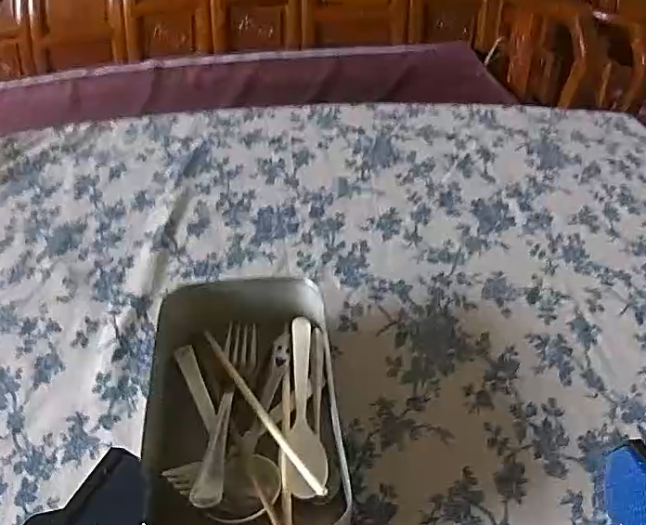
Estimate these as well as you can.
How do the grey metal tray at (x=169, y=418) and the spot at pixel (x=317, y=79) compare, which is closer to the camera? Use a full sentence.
Between the grey metal tray at (x=169, y=418) and the spot at pixel (x=317, y=79), the one that comes first in depth is the grey metal tray at (x=169, y=418).
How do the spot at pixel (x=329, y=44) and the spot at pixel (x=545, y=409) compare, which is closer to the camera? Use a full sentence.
Between the spot at pixel (x=329, y=44) and the spot at pixel (x=545, y=409), the one that comes first in depth is the spot at pixel (x=545, y=409).
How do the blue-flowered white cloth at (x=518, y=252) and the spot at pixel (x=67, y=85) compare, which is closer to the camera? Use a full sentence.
Between the blue-flowered white cloth at (x=518, y=252) and the spot at pixel (x=67, y=85), the one that comes first in depth is the blue-flowered white cloth at (x=518, y=252).
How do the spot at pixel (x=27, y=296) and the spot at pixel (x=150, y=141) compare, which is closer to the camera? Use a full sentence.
Between the spot at pixel (x=27, y=296) and the spot at pixel (x=150, y=141), the one that comes first in depth is the spot at pixel (x=27, y=296).
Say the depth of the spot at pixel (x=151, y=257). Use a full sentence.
The spot at pixel (x=151, y=257) has a depth from the camera of 54 cm.
